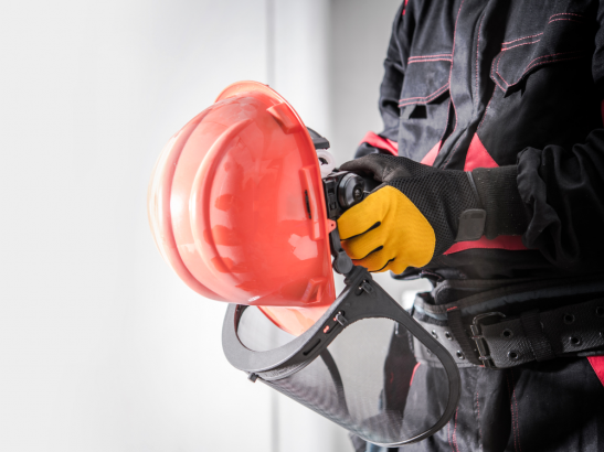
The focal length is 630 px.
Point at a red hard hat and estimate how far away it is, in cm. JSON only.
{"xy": [245, 207], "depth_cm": 64.5}
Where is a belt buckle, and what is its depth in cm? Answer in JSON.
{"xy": [481, 339], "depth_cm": 77.2}
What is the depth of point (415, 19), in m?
0.970
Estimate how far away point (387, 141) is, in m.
1.074
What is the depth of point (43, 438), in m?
1.096
